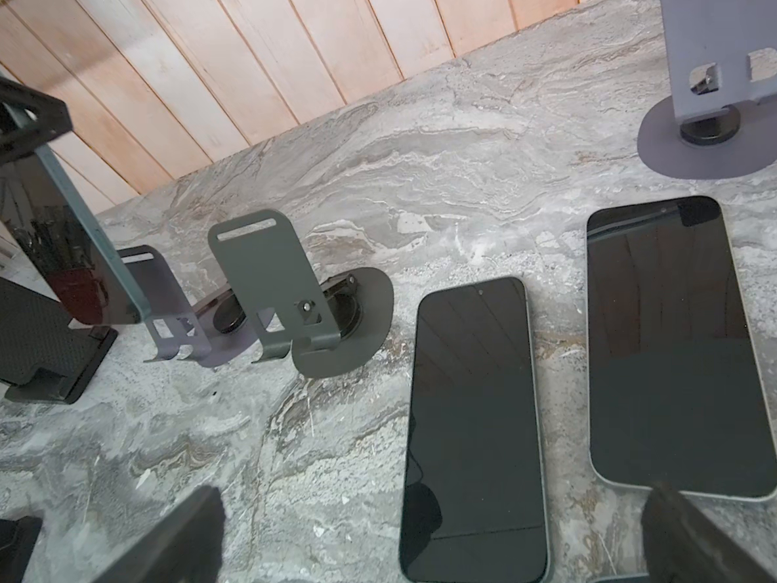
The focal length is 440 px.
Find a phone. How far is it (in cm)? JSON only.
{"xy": [472, 501], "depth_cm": 20.7}
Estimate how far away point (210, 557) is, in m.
0.088
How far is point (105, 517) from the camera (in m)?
0.301
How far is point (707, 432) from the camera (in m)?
0.186
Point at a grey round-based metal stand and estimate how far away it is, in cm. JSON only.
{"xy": [363, 340], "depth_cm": 29.9}
